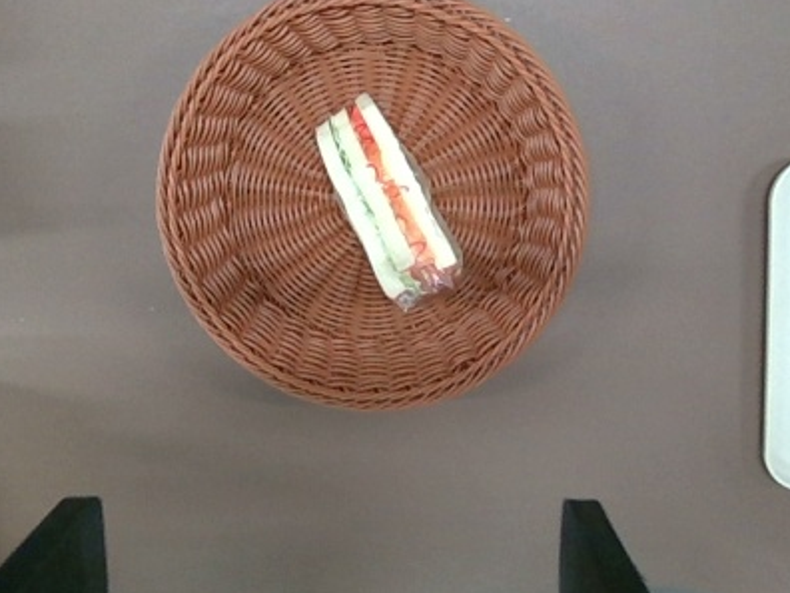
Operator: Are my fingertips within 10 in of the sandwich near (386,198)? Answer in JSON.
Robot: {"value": false}
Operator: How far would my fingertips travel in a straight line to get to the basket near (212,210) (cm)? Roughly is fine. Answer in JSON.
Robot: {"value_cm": 42}
